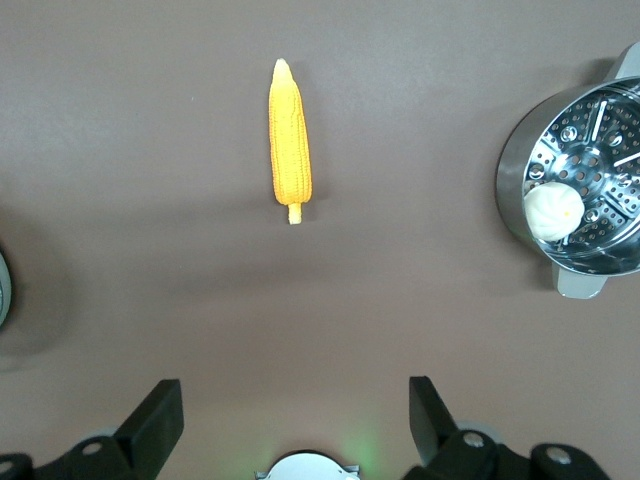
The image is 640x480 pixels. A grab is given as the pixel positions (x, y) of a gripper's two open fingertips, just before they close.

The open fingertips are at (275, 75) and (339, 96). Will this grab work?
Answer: No

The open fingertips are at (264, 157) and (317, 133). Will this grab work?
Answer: Yes

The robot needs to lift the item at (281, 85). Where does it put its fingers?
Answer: [[265, 146], [316, 142]]

